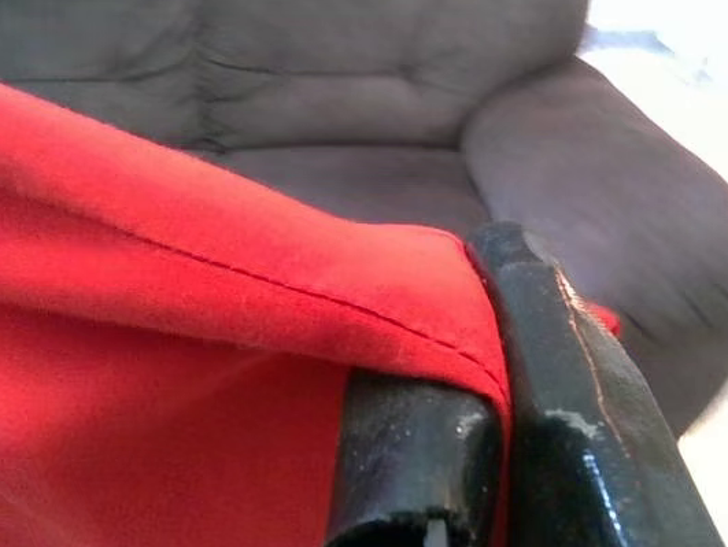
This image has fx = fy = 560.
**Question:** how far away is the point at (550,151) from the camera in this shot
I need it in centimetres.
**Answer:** 81.2 centimetres, roughly.

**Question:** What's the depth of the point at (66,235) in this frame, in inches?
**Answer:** 2.5 inches from the camera.

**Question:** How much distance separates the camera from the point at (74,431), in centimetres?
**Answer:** Close to 8.3 centimetres.

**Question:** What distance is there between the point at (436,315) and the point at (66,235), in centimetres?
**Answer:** It comes to 4.3 centimetres.

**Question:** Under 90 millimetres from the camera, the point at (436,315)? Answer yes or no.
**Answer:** Yes

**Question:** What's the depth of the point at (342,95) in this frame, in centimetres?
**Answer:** About 96.8 centimetres from the camera.

